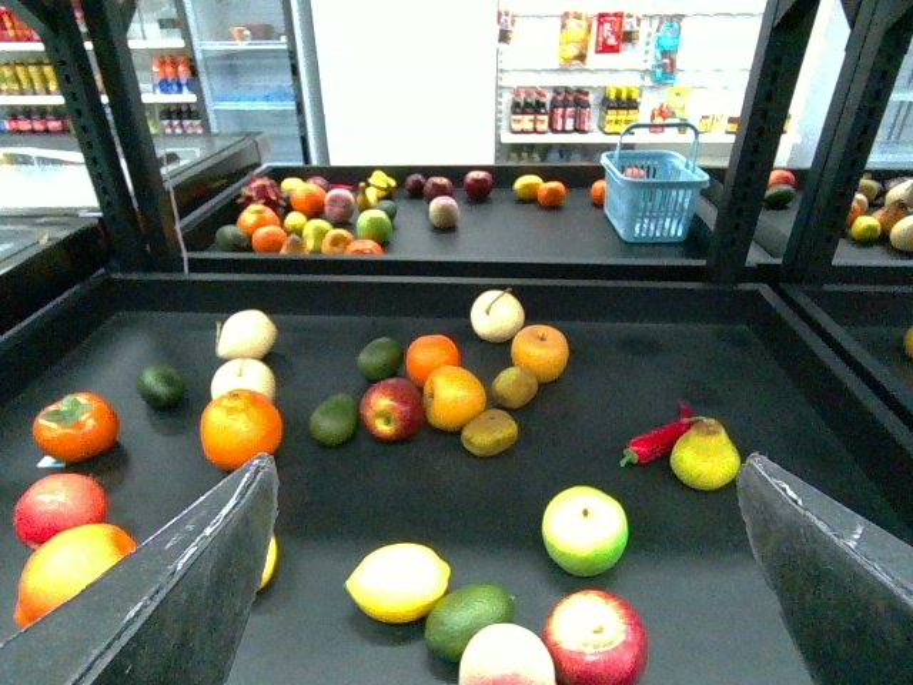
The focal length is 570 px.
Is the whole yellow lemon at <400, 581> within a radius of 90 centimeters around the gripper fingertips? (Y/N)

Y

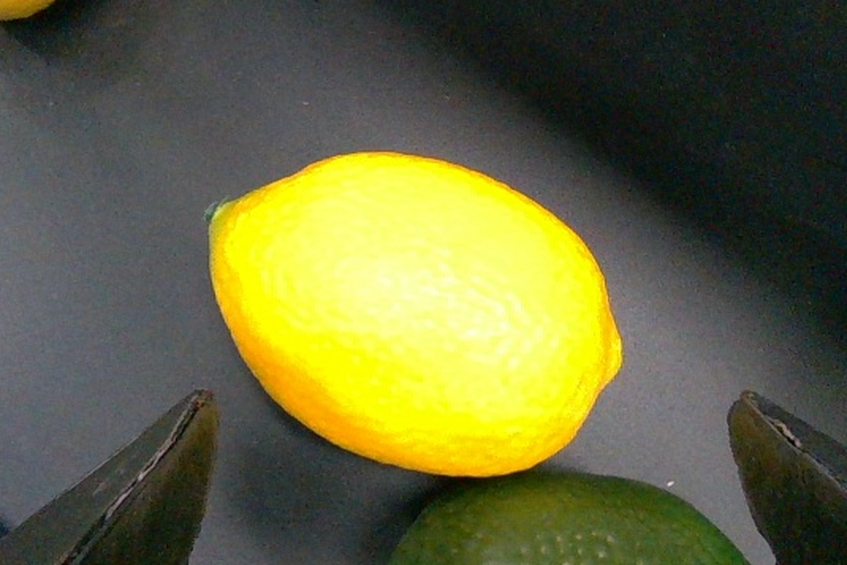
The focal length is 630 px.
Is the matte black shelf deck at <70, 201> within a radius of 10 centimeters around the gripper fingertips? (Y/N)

N

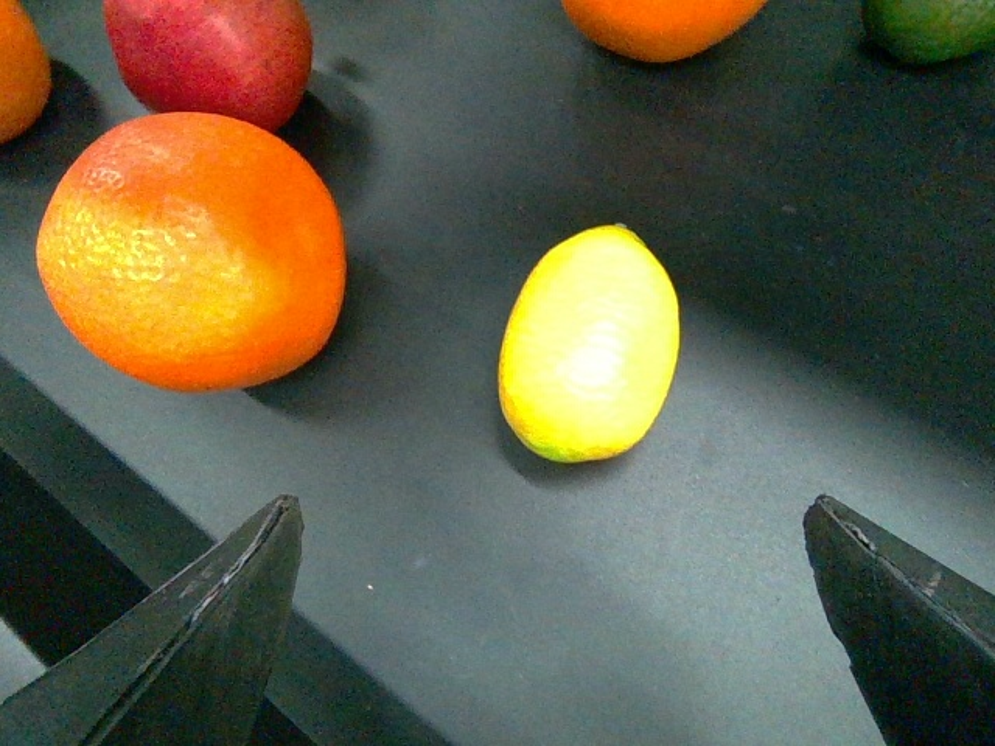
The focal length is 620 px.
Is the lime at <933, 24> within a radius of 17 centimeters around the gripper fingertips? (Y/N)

N

